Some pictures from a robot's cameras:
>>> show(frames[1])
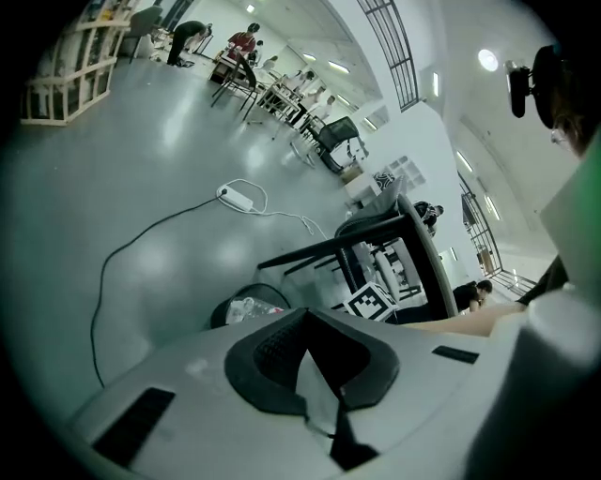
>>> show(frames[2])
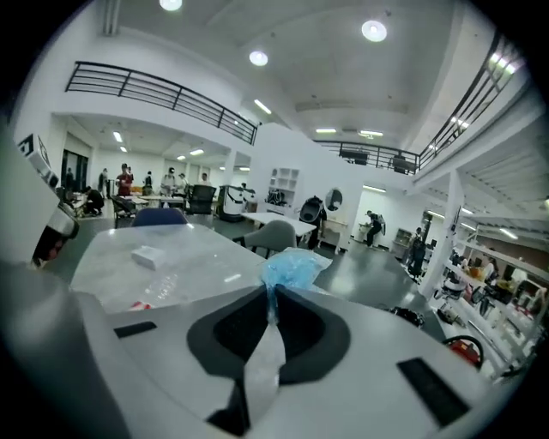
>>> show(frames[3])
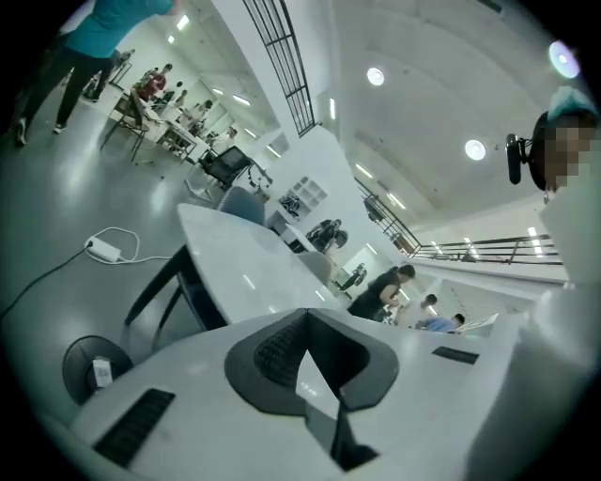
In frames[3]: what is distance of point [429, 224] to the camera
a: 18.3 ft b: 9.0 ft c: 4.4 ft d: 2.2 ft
a
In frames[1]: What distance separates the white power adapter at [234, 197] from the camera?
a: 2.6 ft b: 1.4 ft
a
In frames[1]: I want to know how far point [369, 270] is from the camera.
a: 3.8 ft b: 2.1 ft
b
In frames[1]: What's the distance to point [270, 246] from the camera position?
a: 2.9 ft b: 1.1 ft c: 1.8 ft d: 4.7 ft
a
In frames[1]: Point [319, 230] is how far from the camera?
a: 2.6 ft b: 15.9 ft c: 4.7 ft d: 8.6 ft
c
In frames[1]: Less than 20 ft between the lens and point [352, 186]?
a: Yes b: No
a
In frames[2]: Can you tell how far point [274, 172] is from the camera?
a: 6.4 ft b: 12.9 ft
b
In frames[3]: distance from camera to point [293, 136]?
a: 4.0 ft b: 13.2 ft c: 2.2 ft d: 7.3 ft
b
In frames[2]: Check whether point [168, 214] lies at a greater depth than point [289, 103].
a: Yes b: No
b
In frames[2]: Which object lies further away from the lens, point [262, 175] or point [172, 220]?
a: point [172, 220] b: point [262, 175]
b
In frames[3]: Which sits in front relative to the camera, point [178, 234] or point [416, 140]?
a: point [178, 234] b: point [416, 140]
a
